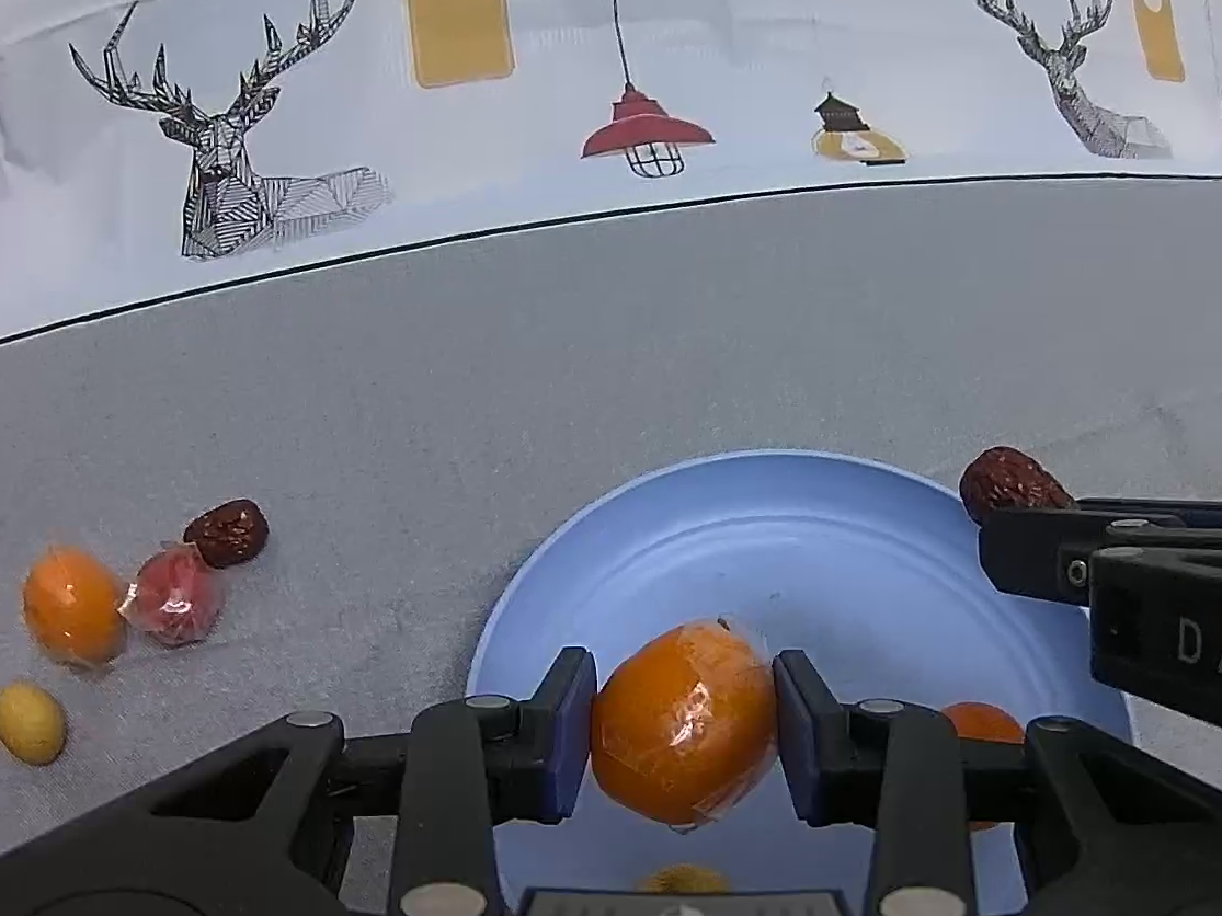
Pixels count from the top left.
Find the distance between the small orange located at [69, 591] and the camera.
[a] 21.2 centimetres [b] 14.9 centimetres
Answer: a
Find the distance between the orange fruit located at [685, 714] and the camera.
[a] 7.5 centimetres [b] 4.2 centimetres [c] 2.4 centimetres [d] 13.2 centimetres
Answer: d
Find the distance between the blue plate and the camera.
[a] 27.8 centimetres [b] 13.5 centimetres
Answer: a
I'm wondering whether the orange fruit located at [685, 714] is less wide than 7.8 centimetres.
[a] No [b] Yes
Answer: b
